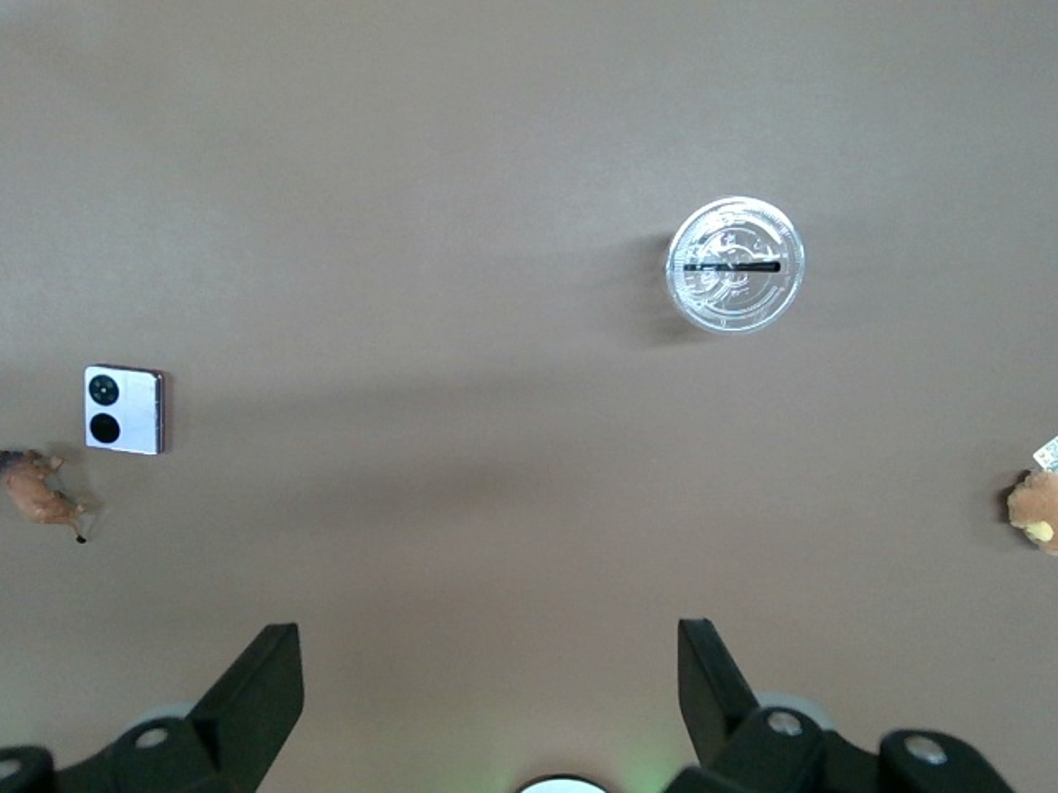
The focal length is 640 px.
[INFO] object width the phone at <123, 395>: 8.0 centimetres
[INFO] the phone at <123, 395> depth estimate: 63.3 centimetres
